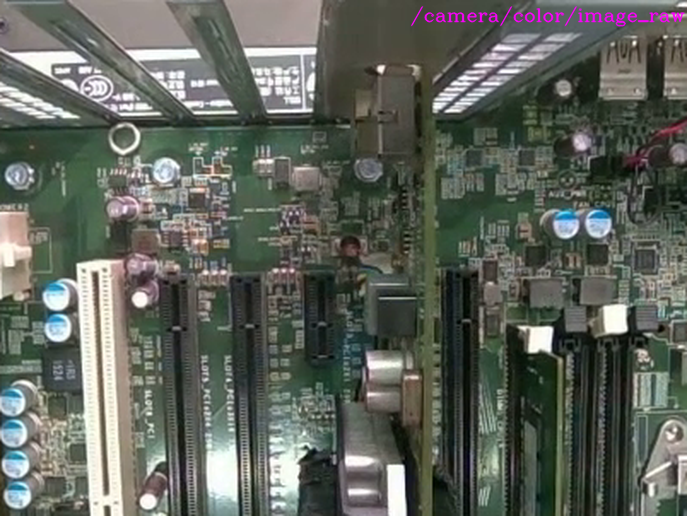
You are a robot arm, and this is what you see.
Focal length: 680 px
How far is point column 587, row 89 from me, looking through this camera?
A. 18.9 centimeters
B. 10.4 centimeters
A.
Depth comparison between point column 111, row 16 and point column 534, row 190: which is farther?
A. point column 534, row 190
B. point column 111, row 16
A.
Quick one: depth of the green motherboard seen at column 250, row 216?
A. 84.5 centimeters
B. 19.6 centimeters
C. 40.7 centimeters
B.
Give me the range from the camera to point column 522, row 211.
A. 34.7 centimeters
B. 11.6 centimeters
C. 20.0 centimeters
C.
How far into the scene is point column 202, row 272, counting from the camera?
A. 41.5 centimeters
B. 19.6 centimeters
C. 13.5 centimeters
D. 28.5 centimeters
B.
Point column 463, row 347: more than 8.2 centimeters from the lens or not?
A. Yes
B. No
A.
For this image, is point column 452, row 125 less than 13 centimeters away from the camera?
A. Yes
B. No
B.
